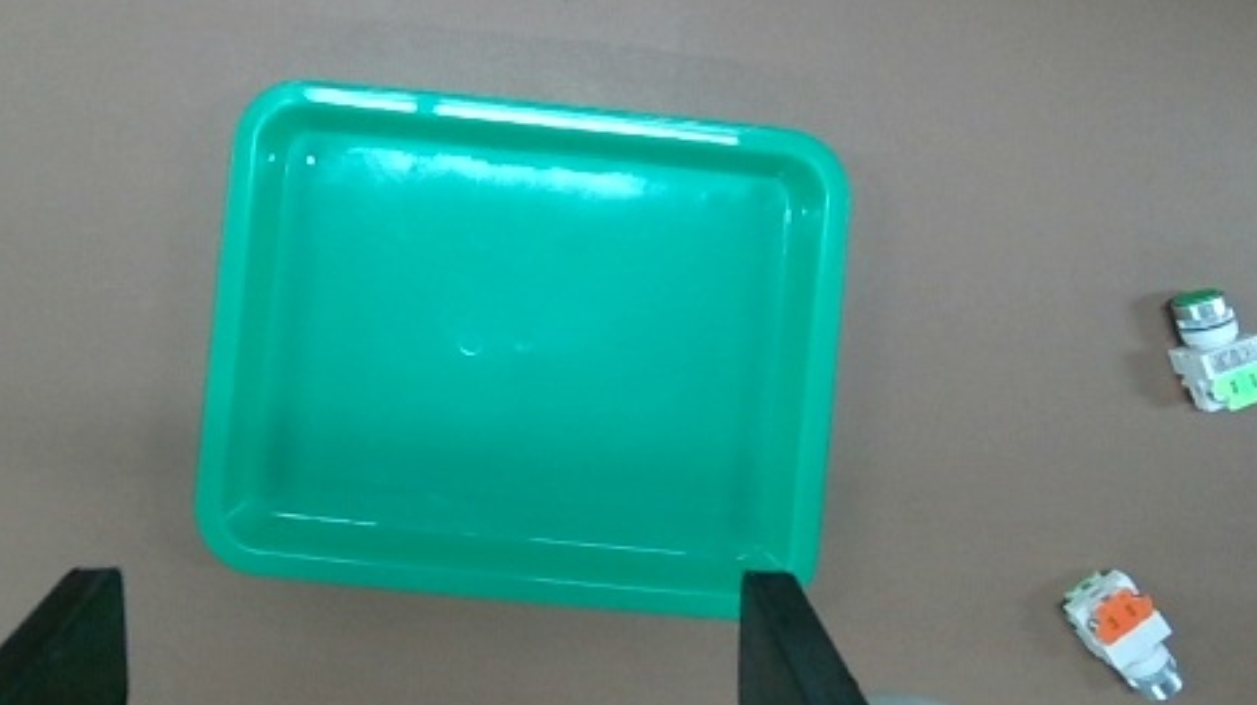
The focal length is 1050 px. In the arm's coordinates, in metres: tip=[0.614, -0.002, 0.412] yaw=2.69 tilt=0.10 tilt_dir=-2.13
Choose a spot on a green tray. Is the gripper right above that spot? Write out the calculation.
Green tray: pixel (526, 337)
Spot straight below the gripper: (476, 321)
Offset right in the image: about 0.027 m
Offset up in the image: about -0.010 m
Image right, in the arm's axes = (cos(yaw), sin(yaw)) = (cos(2.69), sin(2.69)) = (-0.900, 0.436)
Image up, in the arm's axes = (-sin(yaw), cos(yaw)) = (-0.436, -0.900)
Move = offset right * image right + offset up * image up = 0.027 * (-0.900, 0.436) + (-0.010) * (-0.436, -0.900) = (-0.020, 0.021) m
New position = tip + move = (0.614, -0.002) + (-0.020, 0.021) = (0.594, 0.019) m
Distance to move = sqrt((-0.020)^2 + 0.021^2) = 0.029 m
Lined up (within 0.02 m)? 0.029 >= 0.02, so no
